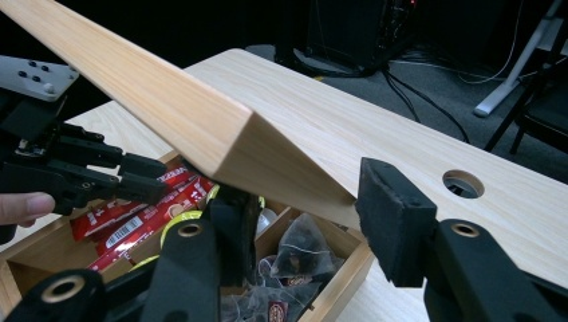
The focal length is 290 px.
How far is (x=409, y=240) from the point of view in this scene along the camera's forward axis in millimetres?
72

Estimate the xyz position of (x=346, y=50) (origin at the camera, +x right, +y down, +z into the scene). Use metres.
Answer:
(0.377, -0.663, 1.747)

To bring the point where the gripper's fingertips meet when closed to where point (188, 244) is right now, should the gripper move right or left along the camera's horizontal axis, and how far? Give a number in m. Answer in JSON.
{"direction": "left", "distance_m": 0.030}

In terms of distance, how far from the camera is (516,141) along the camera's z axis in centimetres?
119.9

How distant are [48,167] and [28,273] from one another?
0.111 meters

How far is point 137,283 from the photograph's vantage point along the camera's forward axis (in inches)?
2.48

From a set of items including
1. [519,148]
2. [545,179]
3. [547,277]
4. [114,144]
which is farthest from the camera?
[519,148]

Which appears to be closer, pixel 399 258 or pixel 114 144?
pixel 399 258

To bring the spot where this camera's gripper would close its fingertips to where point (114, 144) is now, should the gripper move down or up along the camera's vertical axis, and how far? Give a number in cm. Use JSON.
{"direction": "up", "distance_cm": 3.2}

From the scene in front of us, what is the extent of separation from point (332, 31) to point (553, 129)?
4.015 ft

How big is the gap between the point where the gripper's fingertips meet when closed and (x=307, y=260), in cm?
15.1

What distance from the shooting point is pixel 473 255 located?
0.058 meters

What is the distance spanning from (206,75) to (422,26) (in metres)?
1.780

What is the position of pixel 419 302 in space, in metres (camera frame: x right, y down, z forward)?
(0.130, 0.135, 0.275)

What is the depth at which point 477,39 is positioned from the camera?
142.6 centimetres

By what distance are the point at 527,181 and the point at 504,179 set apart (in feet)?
0.092

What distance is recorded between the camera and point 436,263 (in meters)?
0.068

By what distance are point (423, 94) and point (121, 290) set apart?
6.059 ft

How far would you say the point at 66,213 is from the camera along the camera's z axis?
215mm

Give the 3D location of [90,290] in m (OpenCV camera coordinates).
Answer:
(-0.035, 0.024, 0.053)

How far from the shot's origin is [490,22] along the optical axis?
132.5 cm

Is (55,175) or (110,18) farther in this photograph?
(110,18)

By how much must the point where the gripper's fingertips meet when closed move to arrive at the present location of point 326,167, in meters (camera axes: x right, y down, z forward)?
(0.050, 0.002, 0.291)

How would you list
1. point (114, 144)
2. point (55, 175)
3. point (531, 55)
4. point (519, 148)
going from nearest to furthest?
point (55, 175)
point (114, 144)
point (519, 148)
point (531, 55)

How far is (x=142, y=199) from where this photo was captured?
255 mm

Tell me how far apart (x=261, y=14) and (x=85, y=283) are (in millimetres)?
1772
